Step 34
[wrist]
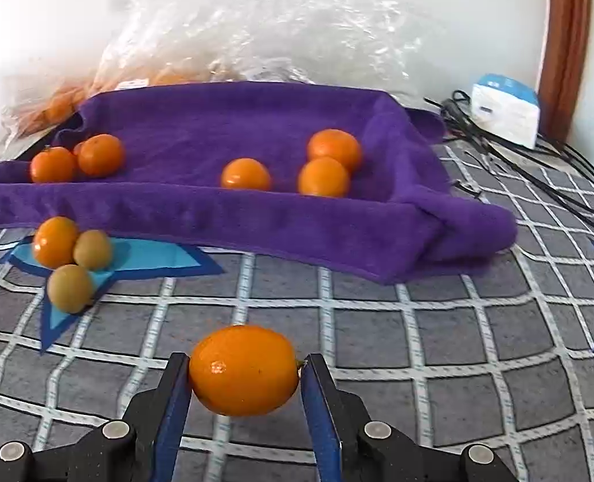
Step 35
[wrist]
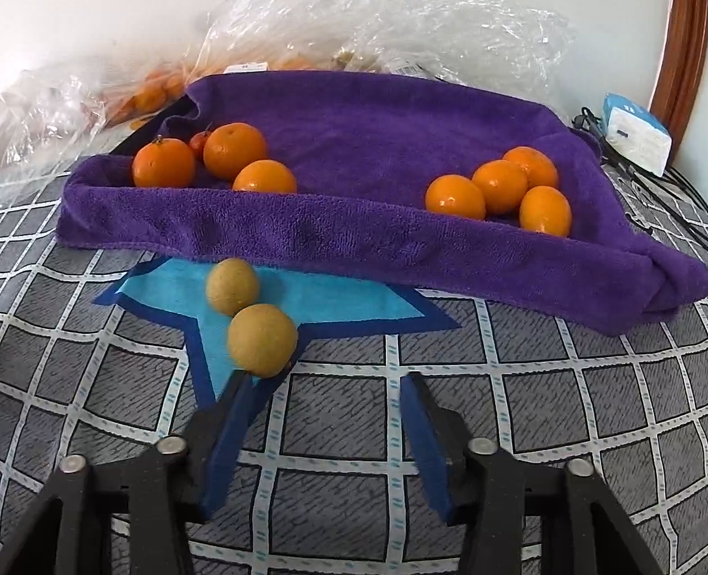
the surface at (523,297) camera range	5.8 inches
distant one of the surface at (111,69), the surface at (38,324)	the surface at (111,69)
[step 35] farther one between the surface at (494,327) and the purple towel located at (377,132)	the purple towel located at (377,132)
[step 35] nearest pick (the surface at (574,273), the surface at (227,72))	the surface at (574,273)
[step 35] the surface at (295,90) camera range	10.9 inches
